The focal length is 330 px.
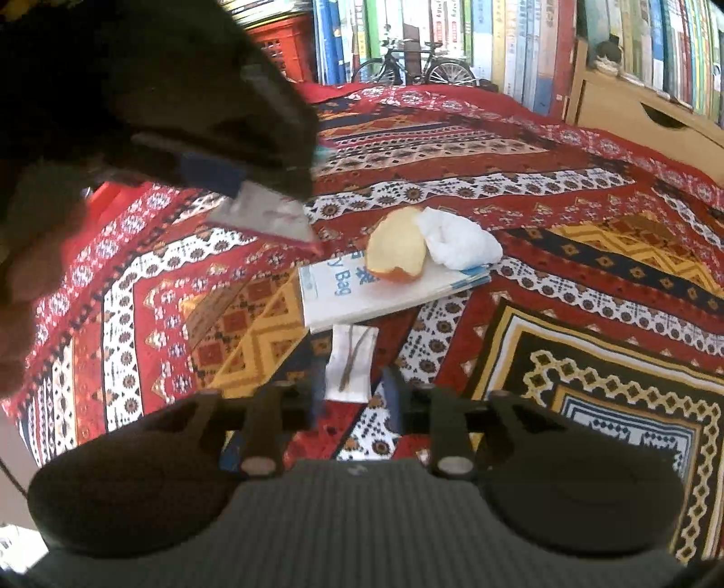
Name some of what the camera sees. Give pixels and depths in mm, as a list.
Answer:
- white tissue (459, 240): 209 mm
- small white packet (351, 364): 182 mm
- white bag (362, 294): 216 mm
- red patterned cloth (566, 217): 247 mm

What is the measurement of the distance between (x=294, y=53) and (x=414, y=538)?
0.538m

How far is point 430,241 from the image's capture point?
0.213 metres

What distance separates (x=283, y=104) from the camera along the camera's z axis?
0.077 m

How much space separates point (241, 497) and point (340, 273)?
7.53 inches

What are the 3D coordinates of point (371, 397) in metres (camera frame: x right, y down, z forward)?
(0.007, 0.060, 0.178)

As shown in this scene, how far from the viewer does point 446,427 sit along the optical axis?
0.070m

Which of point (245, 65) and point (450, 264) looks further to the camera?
point (450, 264)

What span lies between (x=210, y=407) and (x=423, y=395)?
0.058m

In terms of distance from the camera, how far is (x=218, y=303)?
23.4cm

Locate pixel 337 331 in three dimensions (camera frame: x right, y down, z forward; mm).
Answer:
(-12, 25, 194)

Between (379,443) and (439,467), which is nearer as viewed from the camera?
(439,467)

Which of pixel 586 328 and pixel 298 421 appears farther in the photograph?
pixel 586 328

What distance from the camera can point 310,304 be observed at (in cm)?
21.6

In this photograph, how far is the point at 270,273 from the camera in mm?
244

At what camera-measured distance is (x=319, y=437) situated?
0.169 m

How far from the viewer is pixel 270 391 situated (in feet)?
0.290

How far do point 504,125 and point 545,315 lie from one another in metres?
0.269
